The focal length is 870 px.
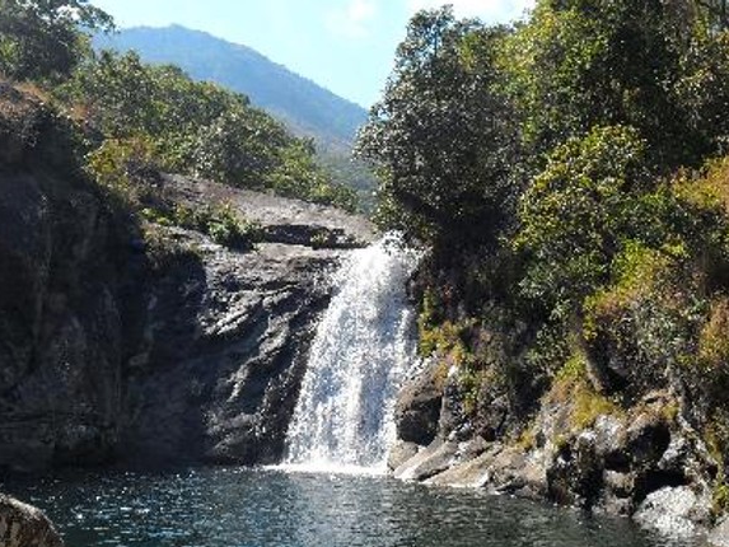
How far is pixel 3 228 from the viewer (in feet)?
123

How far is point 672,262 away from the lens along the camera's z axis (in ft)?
71.5

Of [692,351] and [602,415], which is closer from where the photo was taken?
[692,351]

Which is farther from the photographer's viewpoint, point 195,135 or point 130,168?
point 195,135

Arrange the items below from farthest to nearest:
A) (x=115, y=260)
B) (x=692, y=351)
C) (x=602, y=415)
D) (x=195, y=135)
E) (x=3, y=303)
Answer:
(x=195, y=135), (x=115, y=260), (x=3, y=303), (x=602, y=415), (x=692, y=351)

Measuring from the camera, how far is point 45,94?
46694 millimetres

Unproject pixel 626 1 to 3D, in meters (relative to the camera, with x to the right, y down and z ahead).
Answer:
(8.81, -9.13, 29.25)

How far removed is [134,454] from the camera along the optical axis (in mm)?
39367

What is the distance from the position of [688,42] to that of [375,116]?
13.4m

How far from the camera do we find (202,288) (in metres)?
45.2

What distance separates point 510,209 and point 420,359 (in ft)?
29.0

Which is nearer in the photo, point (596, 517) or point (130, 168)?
point (596, 517)

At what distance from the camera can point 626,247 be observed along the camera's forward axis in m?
22.7

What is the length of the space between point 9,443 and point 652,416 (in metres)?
25.3

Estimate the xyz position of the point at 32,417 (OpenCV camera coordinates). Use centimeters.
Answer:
(-1384, 602, 3631)

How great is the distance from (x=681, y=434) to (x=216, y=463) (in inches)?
903

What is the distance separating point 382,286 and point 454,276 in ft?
17.0

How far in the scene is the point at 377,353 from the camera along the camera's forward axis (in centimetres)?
4131

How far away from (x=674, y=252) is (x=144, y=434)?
88.7ft

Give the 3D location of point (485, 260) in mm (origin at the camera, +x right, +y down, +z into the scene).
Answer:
(5146, -568, 37051)

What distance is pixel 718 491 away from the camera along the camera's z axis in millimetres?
19826

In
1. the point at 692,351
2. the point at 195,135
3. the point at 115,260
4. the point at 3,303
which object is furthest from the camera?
the point at 195,135

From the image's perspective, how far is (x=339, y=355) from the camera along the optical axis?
41753 mm
